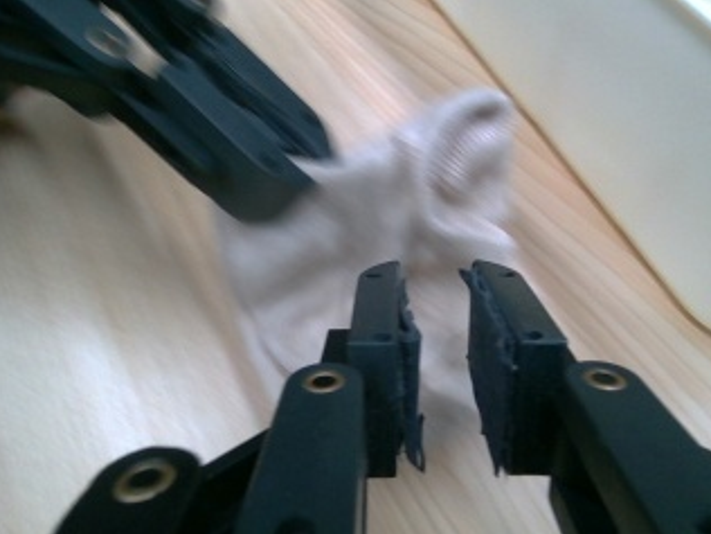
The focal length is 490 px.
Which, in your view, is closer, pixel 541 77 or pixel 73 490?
pixel 73 490

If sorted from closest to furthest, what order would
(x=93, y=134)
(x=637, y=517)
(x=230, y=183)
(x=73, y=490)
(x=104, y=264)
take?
(x=637, y=517) → (x=230, y=183) → (x=73, y=490) → (x=104, y=264) → (x=93, y=134)

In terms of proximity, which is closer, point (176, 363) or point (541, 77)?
point (176, 363)

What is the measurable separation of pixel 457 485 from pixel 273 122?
4.14 inches

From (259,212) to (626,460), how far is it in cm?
9.0

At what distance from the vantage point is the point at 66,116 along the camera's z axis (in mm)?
204

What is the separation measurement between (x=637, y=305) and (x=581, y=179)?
0.170 feet

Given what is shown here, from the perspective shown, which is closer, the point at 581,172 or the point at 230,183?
the point at 230,183

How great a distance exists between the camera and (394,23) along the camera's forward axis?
0.758 feet

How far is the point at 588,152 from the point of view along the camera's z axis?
0.549ft

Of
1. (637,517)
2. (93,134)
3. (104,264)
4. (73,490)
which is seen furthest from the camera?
(93,134)

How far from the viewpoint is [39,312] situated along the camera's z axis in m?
0.160

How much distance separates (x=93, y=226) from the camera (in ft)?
0.579

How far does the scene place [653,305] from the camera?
0.512ft

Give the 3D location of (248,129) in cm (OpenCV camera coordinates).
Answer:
(-2.3, -3.0, 10.8)

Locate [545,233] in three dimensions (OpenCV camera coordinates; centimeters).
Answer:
(6.9, -1.2, 17.1)

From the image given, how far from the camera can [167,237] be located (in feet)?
0.568

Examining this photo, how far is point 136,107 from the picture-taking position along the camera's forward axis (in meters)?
0.104

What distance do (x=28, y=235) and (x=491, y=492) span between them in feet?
0.560

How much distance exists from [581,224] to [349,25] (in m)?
0.142

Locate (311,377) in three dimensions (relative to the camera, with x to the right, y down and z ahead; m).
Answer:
(-0.006, 0.014, 0.065)

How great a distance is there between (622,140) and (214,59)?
0.122 meters

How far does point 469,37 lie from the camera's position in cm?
21.6
